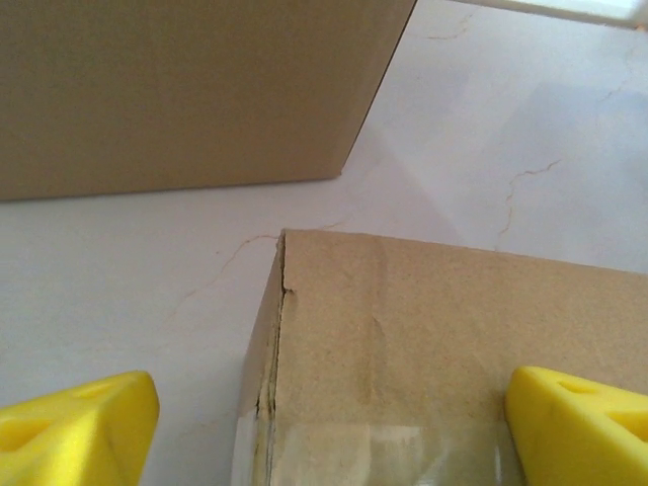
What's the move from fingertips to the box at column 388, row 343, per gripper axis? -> 1.3 centimeters right, 1.1 centimeters up and 0.4 centimeters forward.
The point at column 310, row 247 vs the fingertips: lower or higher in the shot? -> The point at column 310, row 247 is higher in the shot.
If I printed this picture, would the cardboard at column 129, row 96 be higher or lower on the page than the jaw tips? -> In the picture, the cardboard at column 129, row 96 appears higher than the jaw tips.
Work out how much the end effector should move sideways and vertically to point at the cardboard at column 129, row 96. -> I'd say 9.6 centimeters left and 5.3 centimeters up.
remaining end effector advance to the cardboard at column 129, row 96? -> Looks like 13.1 centimeters.
